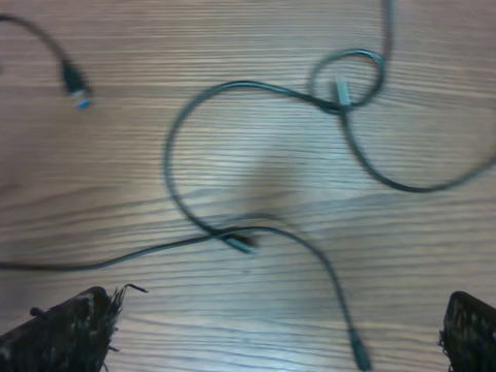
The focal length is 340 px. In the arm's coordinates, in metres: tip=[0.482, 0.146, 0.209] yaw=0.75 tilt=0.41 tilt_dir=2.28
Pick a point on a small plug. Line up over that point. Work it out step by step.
Small plug: pixel (76, 88)
Spot straight below the gripper: (281, 218)
Error right in the image ~ -0.187 m
Error up in the image ~ 0.117 m
Image right, in the arm's axes = (cos(yaw), sin(yaw)) = (cos(0.75), sin(0.75)) = (0.732, 0.682)
Image up, in the arm's axes = (-sin(yaw), cos(yaw)) = (-0.682, 0.732)
Move = error right * image right + error up * image up = -0.187 * (0.732, 0.682) + 0.117 * (-0.682, 0.732) = (-0.217, -0.042) m
Goal = tip + move = (0.482, 0.146) + (-0.217, -0.042) = (0.265, 0.104) m
Distance to move = sqrt((-0.217)**2 + (-0.042)**2) = 0.221 m
Lined up already (within 0.02 m)? 0.221 >= 0.02, so no
